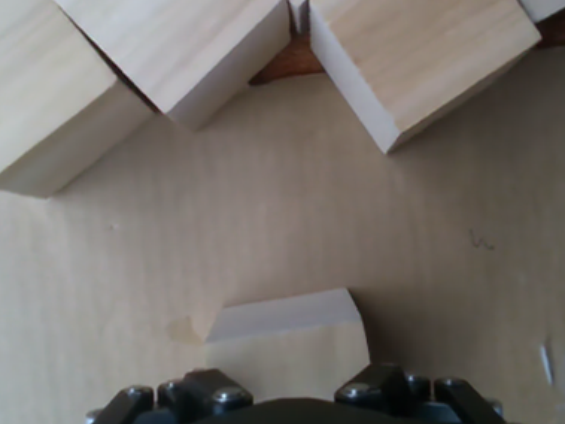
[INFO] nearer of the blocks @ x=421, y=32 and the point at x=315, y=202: The blocks @ x=421, y=32
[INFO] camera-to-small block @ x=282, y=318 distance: 24.7 centimetres
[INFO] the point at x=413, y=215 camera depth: 29.8 centimetres
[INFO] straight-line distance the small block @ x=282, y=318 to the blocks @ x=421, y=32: 11.4 centimetres
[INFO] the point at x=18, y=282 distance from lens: 30.3 centimetres
